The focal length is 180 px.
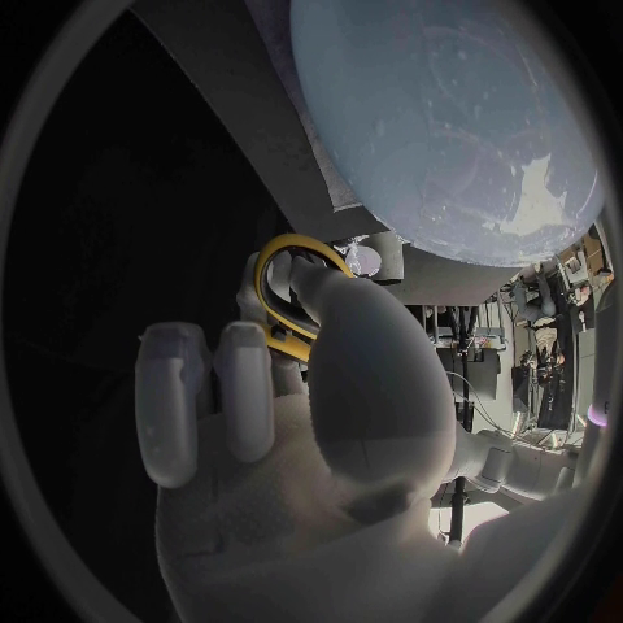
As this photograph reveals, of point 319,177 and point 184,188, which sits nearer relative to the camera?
point 319,177

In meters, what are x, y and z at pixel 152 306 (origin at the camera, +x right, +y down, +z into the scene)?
(-0.366, -0.008, 0.320)

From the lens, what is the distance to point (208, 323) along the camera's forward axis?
479 mm

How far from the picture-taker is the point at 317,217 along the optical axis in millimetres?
312

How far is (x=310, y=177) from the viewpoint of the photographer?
23.6cm

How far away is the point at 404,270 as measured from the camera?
39.6 centimetres

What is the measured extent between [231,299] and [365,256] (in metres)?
0.436

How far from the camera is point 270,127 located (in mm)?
169

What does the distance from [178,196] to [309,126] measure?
1.323 ft

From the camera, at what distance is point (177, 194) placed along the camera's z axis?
0.353 meters

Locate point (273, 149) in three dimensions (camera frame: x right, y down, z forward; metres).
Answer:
(-0.045, -0.175, 0.197)

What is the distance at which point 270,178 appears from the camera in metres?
0.238

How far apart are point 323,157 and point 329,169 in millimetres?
19

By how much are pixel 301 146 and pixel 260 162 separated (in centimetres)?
6.4

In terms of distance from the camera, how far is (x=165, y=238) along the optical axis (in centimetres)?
34.0

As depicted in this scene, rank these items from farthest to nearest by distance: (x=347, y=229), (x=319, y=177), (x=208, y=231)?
(x=208, y=231), (x=347, y=229), (x=319, y=177)

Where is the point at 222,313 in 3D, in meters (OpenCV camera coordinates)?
(-0.272, 0.006, 0.530)

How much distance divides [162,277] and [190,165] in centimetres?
27.1

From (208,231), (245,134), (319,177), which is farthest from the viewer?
(208,231)

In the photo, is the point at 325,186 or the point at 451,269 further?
the point at 451,269

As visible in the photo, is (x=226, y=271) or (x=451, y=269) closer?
(x=451, y=269)

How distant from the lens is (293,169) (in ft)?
0.738

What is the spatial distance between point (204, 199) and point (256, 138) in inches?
14.37
